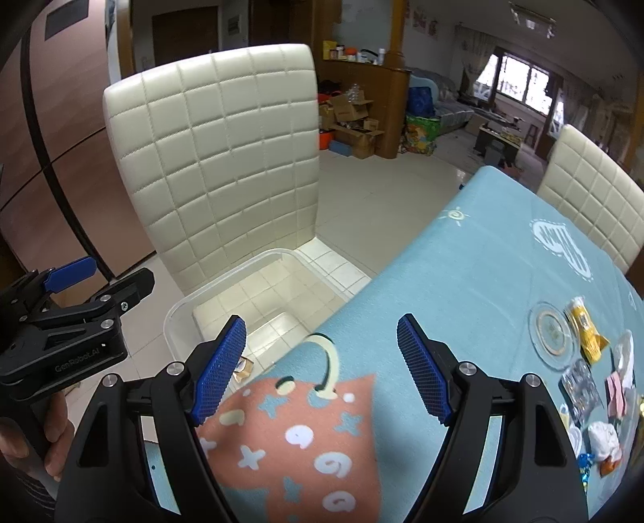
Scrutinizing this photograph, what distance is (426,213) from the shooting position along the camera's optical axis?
61.19 inches

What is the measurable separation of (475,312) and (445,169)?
2.34 meters

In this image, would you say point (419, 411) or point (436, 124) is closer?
point (419, 411)

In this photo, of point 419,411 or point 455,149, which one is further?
point 455,149

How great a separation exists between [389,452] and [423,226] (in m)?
1.51

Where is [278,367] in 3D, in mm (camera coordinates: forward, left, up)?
(169, 32, -80)

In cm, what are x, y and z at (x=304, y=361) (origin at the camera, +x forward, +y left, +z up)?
(16.8, 1.2, -7.4)

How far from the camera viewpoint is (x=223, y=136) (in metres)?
0.36

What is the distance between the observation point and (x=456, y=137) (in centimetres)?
286.1

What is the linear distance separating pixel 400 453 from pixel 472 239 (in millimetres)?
245

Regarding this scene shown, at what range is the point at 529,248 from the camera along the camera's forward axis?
25.7 centimetres

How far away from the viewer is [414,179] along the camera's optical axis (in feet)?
6.12

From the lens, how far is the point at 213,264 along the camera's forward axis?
0.49 metres

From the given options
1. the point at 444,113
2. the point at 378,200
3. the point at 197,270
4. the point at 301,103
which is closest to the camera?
the point at 301,103

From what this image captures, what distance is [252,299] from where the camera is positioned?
1.597ft

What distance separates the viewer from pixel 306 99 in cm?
40.6

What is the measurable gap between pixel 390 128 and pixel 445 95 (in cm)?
289.6
